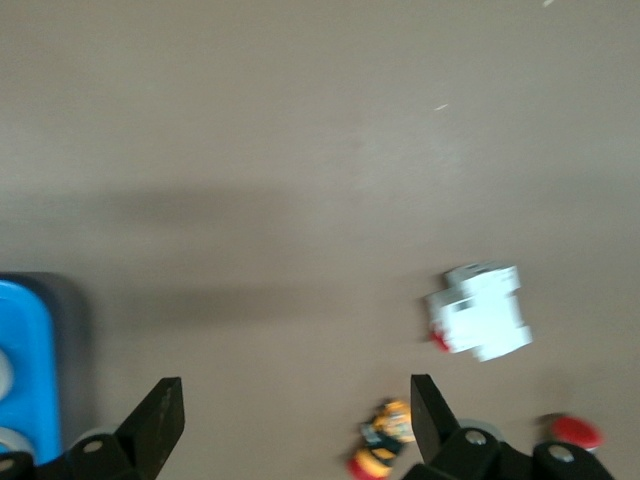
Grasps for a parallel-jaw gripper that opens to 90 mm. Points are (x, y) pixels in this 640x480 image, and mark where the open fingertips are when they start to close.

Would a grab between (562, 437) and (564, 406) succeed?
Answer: Yes

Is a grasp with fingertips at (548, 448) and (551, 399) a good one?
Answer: Yes

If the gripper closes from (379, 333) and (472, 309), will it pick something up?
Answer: No

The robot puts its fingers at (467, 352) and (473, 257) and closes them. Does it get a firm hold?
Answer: Yes

